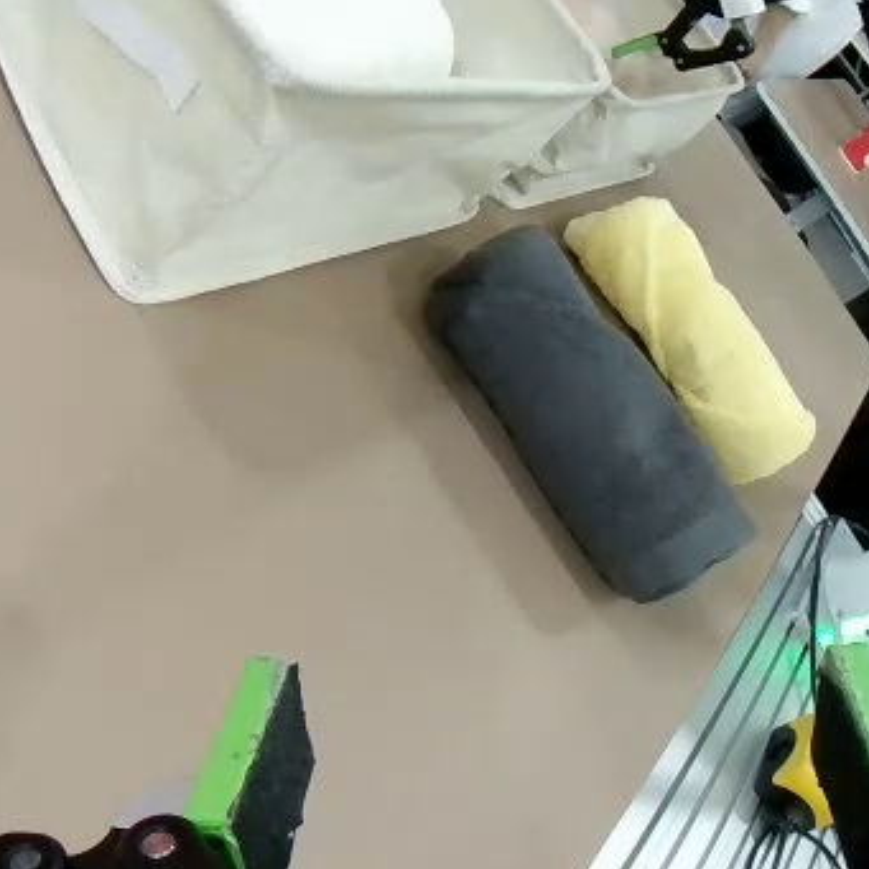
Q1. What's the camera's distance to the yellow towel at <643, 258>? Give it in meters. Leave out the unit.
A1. 0.621

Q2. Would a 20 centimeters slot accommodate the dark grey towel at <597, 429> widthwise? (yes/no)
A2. Yes

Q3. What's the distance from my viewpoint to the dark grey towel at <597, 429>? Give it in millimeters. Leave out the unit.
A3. 467

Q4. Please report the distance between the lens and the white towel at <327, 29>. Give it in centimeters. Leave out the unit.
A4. 43.8

